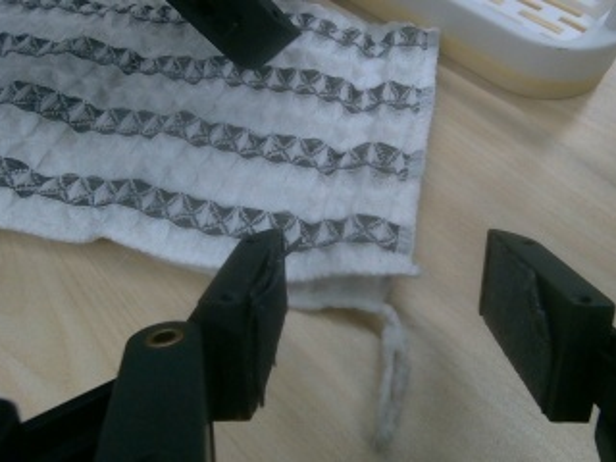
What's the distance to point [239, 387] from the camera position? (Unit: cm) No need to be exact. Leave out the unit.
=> 7
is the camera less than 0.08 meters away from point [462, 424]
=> No
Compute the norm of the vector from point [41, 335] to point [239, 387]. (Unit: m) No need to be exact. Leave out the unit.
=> 0.10
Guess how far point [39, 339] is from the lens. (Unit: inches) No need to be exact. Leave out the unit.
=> 5
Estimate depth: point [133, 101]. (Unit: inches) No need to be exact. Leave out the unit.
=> 7
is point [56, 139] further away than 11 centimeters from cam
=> Yes
